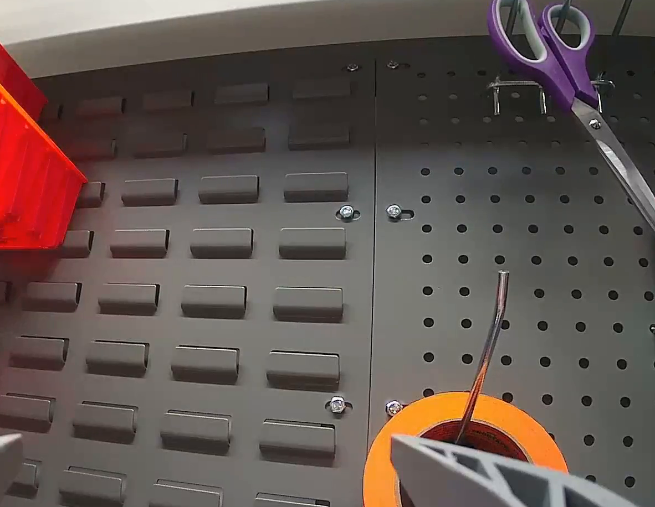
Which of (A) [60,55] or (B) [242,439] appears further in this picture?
(A) [60,55]

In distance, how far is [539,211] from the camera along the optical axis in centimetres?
42.6

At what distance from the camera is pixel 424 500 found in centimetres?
9.8

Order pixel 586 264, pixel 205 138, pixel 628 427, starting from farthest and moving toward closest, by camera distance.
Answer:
pixel 205 138, pixel 586 264, pixel 628 427

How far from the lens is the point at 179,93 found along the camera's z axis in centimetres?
50.8

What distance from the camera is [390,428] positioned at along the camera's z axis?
1.056 ft

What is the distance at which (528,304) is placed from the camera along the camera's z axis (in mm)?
395

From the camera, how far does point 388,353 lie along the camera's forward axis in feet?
1.267

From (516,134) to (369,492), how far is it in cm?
30.5

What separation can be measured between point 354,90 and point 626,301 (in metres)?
0.272

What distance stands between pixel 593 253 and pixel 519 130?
0.379ft

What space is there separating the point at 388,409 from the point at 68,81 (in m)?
0.457

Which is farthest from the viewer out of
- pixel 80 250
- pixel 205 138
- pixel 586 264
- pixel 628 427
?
pixel 205 138

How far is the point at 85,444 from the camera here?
0.368 m

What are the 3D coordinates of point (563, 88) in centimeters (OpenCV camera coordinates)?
(15.2, -10.6, 36.4)

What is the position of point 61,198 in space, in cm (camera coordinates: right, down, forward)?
(-22.4, -5.1, 43.2)

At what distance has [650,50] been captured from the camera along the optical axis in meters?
0.490

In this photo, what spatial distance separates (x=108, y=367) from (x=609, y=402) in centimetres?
35.5

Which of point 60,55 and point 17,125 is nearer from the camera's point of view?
point 17,125

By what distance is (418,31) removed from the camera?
659 mm

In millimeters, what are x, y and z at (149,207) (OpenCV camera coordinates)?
(-151, -42, 456)

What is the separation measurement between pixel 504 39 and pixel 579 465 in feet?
0.913

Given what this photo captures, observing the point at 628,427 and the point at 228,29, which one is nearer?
the point at 628,427
